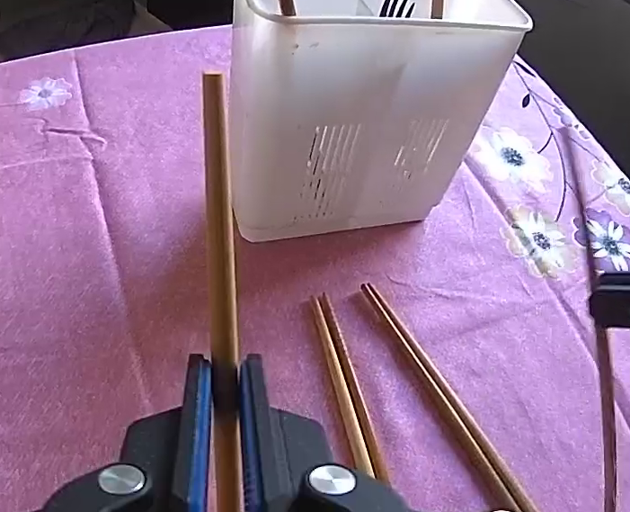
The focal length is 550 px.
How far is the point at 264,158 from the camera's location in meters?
0.270

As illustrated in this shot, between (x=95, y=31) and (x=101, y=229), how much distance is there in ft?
5.044

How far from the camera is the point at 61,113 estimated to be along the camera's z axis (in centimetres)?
36.8

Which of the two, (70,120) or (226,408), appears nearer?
(226,408)

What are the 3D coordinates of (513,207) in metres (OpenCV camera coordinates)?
(0.150, -0.035, 0.395)

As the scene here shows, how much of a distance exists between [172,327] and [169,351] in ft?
0.049

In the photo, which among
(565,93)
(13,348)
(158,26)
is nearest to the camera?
(13,348)

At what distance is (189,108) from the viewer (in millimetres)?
393

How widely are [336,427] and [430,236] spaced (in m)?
0.148

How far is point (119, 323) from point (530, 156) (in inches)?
13.70

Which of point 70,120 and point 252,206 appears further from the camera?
point 70,120

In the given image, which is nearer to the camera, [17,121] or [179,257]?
[179,257]

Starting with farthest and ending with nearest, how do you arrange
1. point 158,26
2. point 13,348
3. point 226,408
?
point 158,26
point 13,348
point 226,408

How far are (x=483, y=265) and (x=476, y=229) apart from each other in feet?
0.099

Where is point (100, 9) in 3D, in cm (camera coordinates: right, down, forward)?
(-69.6, -83.1, 162.1)

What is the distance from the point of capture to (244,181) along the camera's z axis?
11.43 inches

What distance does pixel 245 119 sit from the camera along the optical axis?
25.9 centimetres

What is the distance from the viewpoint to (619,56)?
0.688m

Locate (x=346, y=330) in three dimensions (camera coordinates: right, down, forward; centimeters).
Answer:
(1.8, 4.2, 31.0)

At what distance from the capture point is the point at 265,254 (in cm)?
32.9

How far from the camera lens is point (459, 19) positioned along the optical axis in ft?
0.934

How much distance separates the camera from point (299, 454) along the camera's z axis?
0.089 metres

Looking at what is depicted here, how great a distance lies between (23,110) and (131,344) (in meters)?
0.217
